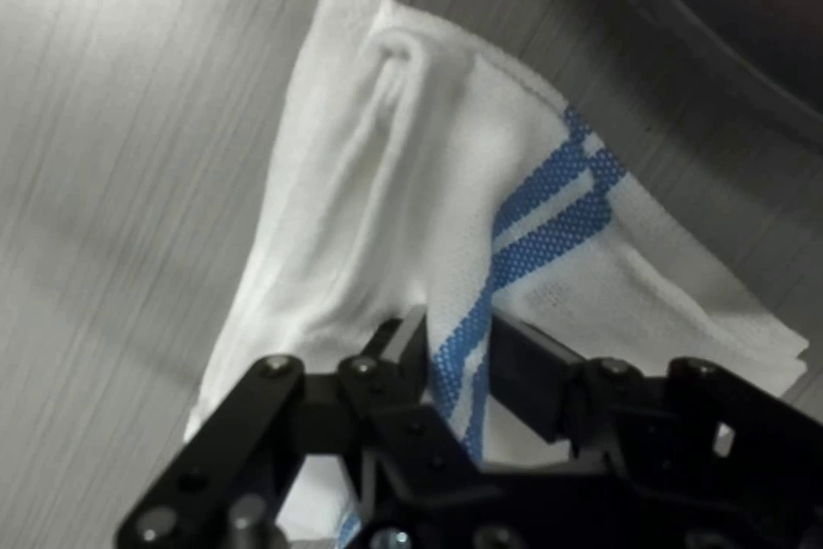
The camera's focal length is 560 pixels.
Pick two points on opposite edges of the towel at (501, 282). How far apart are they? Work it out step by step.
Real size: about 16.2 cm
Edge pixels: (262, 212), (801, 372)
Size in pixels = sqrt((801 - 262)^2 + (372 - 212)^2) = 562 px
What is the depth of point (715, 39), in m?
0.09
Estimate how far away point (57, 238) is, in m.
0.16
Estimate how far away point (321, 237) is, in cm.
14.8
